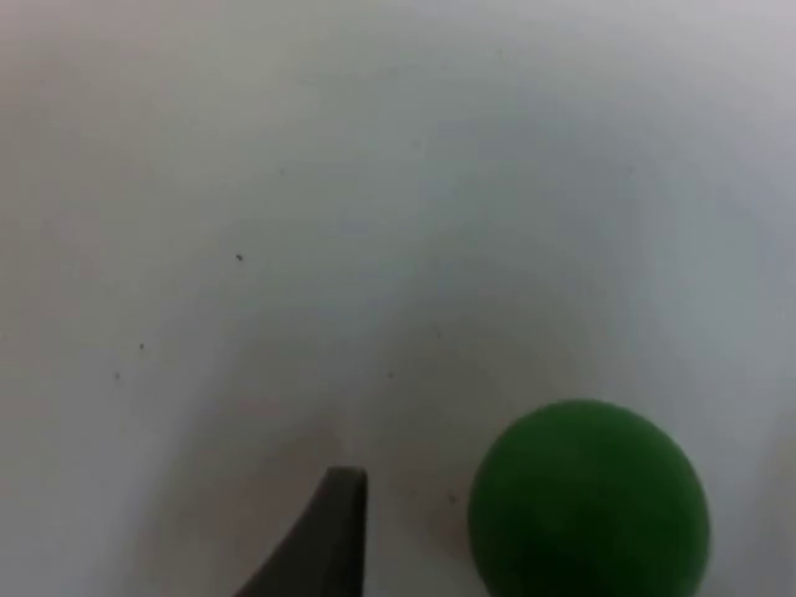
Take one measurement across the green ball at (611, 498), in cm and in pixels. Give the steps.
Real size ≈ 4.2 cm
Endpoints: (470, 498), (704, 498)
Size in the image = 704 − 470 = 234 px
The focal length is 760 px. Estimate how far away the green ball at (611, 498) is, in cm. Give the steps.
Depth = focal length × real size ÷ size in the image = 760 × 4.2 ÷ 234 = 13.6 cm
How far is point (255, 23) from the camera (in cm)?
19.1
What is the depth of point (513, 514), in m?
0.13
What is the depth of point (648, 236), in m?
0.18
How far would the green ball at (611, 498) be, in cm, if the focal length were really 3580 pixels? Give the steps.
Depth = focal length × real size ÷ size in the image = 3580 × 4.2 ÷ 234 = 64.3 cm
